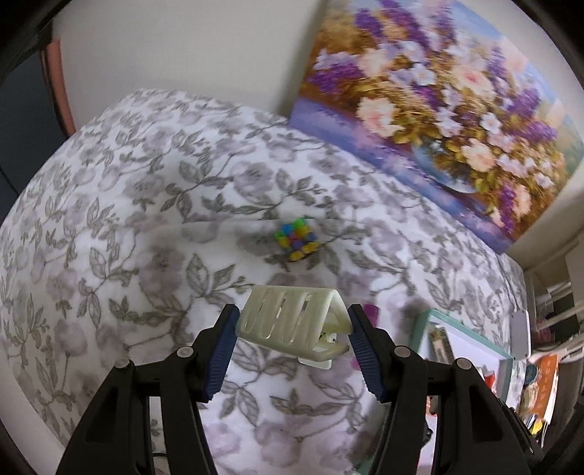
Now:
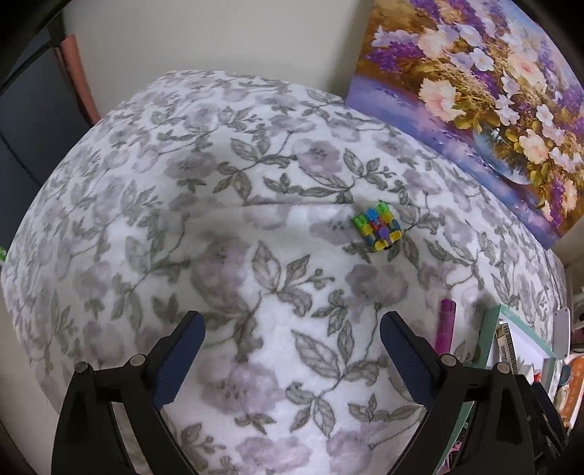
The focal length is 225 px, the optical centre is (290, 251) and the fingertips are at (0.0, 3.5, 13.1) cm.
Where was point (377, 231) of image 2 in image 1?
[292, 243]
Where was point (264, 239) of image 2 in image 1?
[197, 251]
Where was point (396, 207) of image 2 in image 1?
[319, 221]
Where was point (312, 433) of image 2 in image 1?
[239, 421]
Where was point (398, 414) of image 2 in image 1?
[322, 410]
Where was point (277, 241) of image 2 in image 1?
[208, 253]
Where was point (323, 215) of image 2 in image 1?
[249, 230]
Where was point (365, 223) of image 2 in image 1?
[283, 236]
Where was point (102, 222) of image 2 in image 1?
[70, 234]
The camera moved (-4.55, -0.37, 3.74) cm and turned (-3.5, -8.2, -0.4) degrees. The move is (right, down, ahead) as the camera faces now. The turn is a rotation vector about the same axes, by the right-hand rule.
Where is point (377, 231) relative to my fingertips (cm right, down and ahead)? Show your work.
Match in image 1: (292, 243)
Lens distortion: too large to triangulate
Depth ~ 20.0 cm
Right of the camera ~ 8.1 cm
Down from the camera ~ -1.8 cm
Offset = (right, down, depth) - fingertips = (8.1, -1.8, 20.0) - (0.0, 3.5, 13.1) = (8.1, -5.3, 6.9) cm
Between the fingers? no
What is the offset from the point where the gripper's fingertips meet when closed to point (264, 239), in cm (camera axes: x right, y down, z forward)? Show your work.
Match in image 1: (197, 251)
Lens distortion: too large to triangulate
Depth ~ 21.8 cm
Right of the camera = (x - centre x) * depth / focal length = (264 - 290) * 21.8 / 225 = -2.5 cm
Down from the camera = (y - centre y) * depth / focal length = (239 - 251) * 21.8 / 225 = -1.2 cm
Offset = (right, down, depth) - fingertips = (-2.5, -1.2, 21.8) - (0.0, 3.5, 13.1) = (-2.5, -4.7, 8.7) cm
Between the fingers? no
